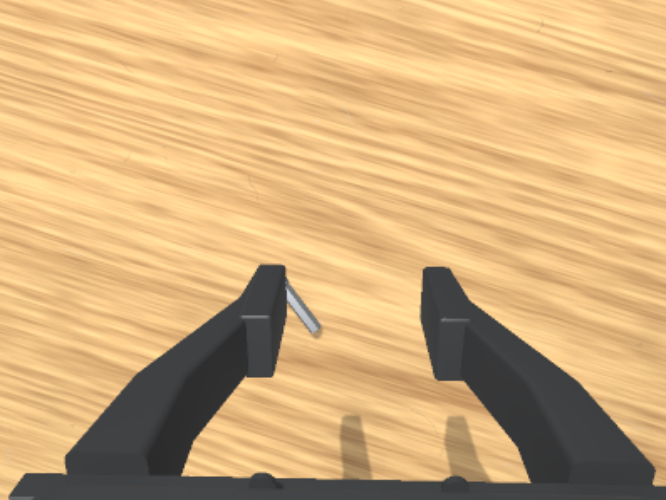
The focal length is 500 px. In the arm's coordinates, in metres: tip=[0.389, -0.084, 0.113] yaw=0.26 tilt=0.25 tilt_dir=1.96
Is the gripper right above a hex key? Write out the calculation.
Hex key: pixel (302, 309)
Where the gripper would land: (357, 239)
Offset right in the picture ≈ -0.031 m
Offset up in the picture ≈ -0.040 m
Picture right, in the arm's axes = (cos(yaw), sin(yaw)) = (cos(0.26), sin(0.26)) = (0.966, 0.257)
Picture up, in the arm's axes = (-sin(yaw), cos(yaw)) = (-0.257, 0.966)
Move = offset right × picture right + offset up × picture up = -0.031 × (0.966, 0.257) + (-0.040) × (-0.257, 0.966) = (-0.020, -0.047) m
Goal = tip + move = (0.389, -0.084) + (-0.020, -0.047) = (0.369, -0.131) m
Distance to move = √((-0.020)² + (-0.047)²) = 0.051 m
Lined up (within 0.02 m)? 0.051 ≥ 0.02, so no
